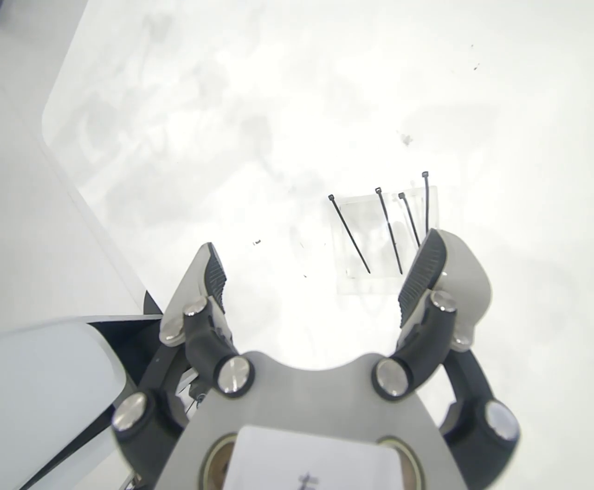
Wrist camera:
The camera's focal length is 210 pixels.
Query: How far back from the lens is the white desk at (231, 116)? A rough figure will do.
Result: Approximately 266 millimeters
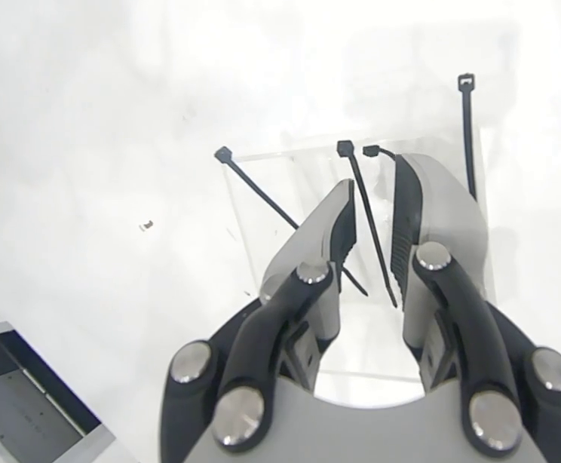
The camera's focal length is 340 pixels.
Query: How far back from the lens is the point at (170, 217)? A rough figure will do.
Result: Approximately 223 millimeters
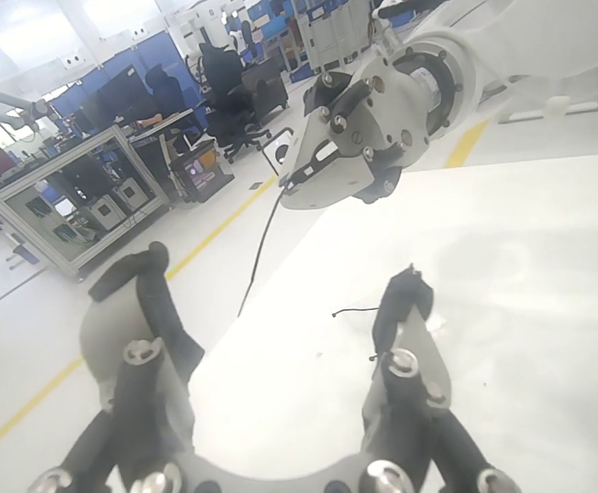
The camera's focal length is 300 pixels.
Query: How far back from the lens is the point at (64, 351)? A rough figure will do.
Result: Approximately 1857 millimeters
